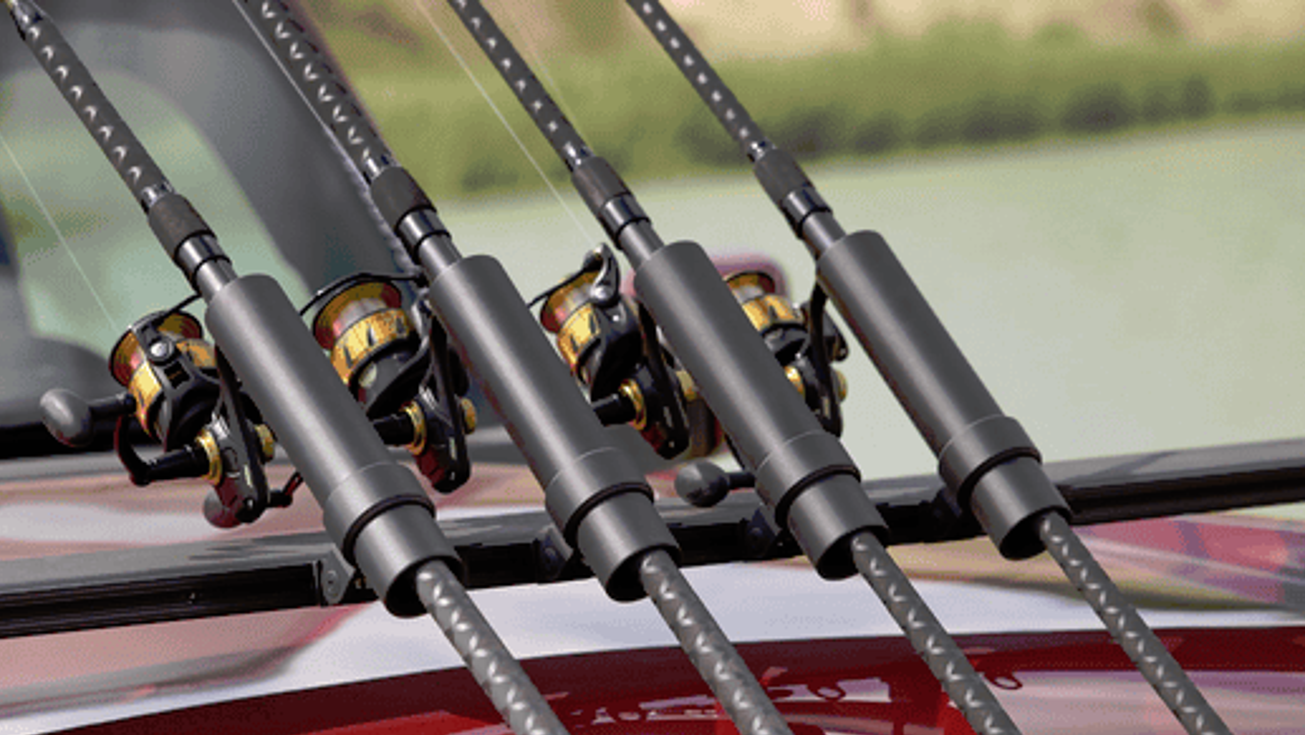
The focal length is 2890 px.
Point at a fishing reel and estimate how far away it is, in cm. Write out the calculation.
Pixel: (177, 418)
Opposite edges: (109, 367), (289, 503)
Apparent span = √((289 − 109)² + (503 − 367)²) = 226 px
Actual span ≈ 15.0 cm
Depth = focal length × actual span ÷ apparent span = 2890 × 15.0 ÷ 226 = 191.8 cm
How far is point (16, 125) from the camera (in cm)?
253.5
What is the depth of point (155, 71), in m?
2.628
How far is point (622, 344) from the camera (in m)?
2.013
